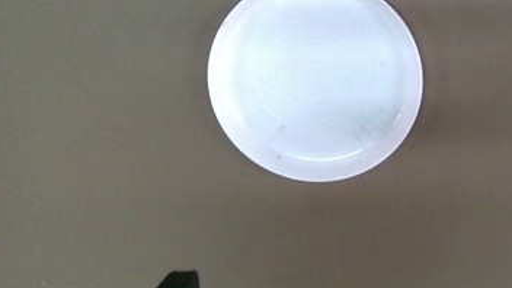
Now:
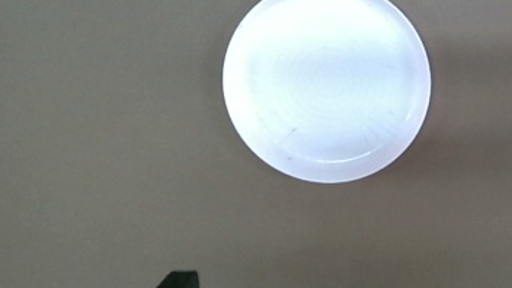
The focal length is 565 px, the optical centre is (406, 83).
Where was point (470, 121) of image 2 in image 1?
[463, 117]
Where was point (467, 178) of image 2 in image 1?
[460, 173]
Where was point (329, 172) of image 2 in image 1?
[319, 170]
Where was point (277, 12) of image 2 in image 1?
[262, 7]
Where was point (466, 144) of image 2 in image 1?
[459, 140]
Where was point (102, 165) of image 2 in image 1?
[87, 164]
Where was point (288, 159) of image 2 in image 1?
[277, 157]
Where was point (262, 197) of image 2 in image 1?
[252, 194]
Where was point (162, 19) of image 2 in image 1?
[142, 15]
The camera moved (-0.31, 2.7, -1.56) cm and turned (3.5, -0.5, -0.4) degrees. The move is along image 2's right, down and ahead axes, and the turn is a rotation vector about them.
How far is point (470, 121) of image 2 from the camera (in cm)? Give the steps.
In image 1: (463, 117)
Lens distortion: small
Corrected for the turn = (463, 117) rotated by (-3.5, 0.5, 0.4) degrees = (468, 152)
Shift in y = 152 - 121 = 31 px
Pixels from centre = 152 - 83 = 69 px
Depth = (focal length * move down - pixels from centre * move ahead) / shift = (565 * 2.7 - 69 * (-1.56)) / 31 = (1525.5 - (-107.64)) / 31 = 1633.14 / 31 = 52.7 cm
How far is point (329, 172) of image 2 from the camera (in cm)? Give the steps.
In image 1: (319, 170)
Lens distortion: small
Corrected for the turn = (319, 170) rotated by (-3.5, 0.5, 0.4) degrees = (322, 205)
Shift in y = 205 - 172 = 33 px
Pixels from centre = 205 - 83 = 122 px
Depth = (focal length * move down - pixels from centre * move ahead) / shift = (565 * 2.7 - 122 * (-1.56)) / 33 = (1525.5 - (-190.32)) / 33 = 1715.82 / 33 = 52.0 cm
